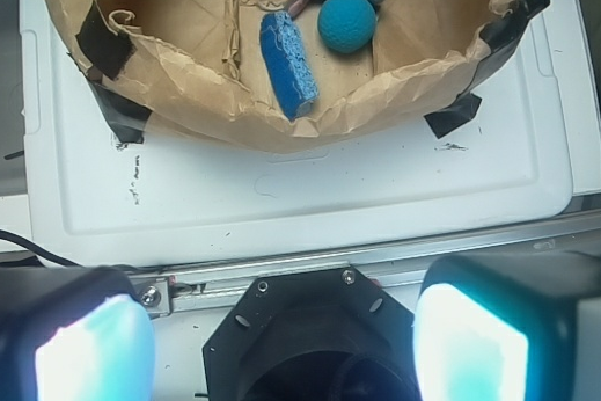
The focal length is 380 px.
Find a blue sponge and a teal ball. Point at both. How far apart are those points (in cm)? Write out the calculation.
Blue sponge: pixel (297, 92), depth ≈ 25.6 cm
Teal ball: pixel (347, 17), depth ≈ 25.3 cm
Difference in the image plane ≈ 6.0 cm
Depth difference = 25.6 − 25.3 = 0.3 cm
Straight-line distance = √(difference in the image plane² + depth difference²) = √(6.0² + 0.3²) = 6.0 cm
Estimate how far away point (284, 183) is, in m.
0.274
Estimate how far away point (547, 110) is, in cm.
27.3
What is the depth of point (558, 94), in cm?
27.4
